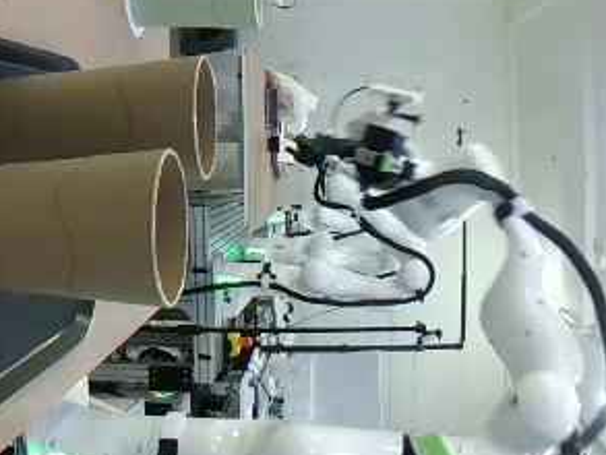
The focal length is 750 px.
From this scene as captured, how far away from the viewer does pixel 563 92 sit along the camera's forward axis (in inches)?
165.38

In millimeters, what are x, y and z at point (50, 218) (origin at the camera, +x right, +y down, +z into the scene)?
(-126, -4, 362)

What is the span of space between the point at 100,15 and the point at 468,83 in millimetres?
4299

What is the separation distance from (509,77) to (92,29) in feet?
14.482

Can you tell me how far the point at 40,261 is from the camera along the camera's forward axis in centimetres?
36.7

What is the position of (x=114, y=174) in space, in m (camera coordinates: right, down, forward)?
(-0.095, -0.027, 0.372)

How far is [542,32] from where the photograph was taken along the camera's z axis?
4.399 meters

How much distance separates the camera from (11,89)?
49.3 cm

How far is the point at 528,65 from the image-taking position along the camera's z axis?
15.046ft

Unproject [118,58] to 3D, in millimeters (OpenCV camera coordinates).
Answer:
(-214, -198, 846)

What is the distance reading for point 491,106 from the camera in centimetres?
482.2

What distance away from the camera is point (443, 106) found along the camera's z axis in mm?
4837

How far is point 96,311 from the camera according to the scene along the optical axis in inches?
30.88

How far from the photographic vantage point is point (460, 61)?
15.652 ft
